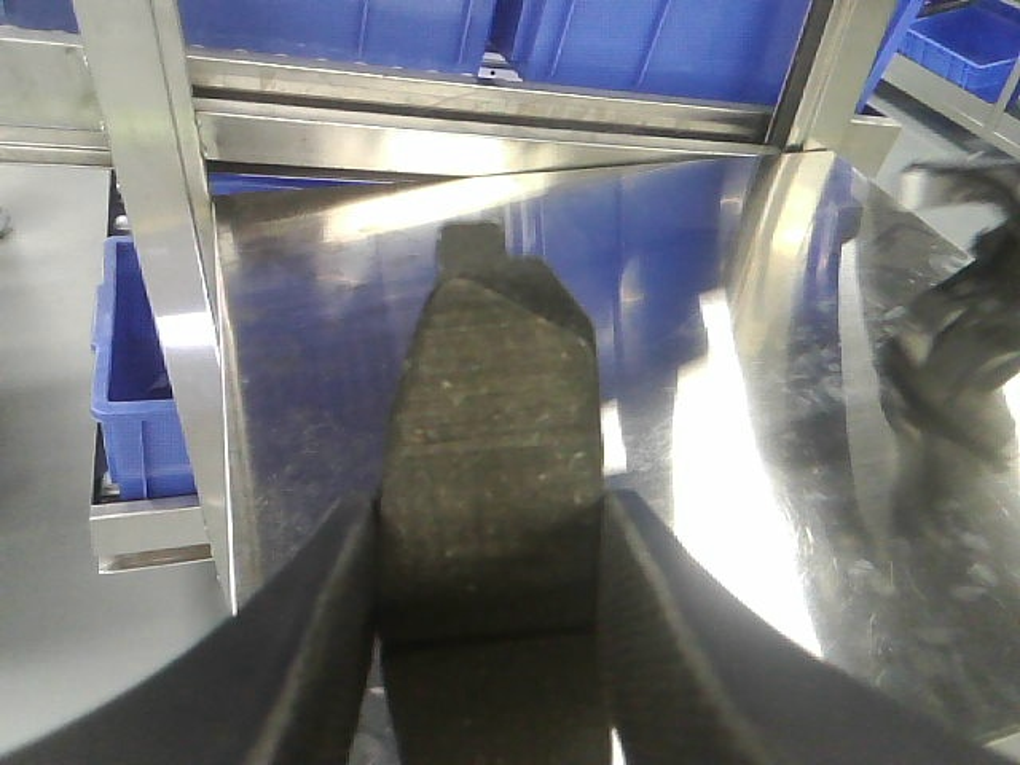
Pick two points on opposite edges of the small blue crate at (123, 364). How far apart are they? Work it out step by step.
True size ≈ 29.7 cm
Edge pixels: (102, 283), (157, 496)
Size in the image = √((157 − 102)² + (496 − 283)²) = 220 px
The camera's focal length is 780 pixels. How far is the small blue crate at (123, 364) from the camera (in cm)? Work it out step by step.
Depth = focal length × true size ÷ size in the image = 780 × 29.7 ÷ 220 = 105.3 cm
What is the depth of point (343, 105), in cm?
67.9
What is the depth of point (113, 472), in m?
0.99
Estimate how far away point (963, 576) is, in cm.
41.1
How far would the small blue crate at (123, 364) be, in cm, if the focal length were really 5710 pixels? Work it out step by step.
Depth = focal length × true size ÷ size in the image = 5710 × 29.7 ÷ 220 = 770.9 cm
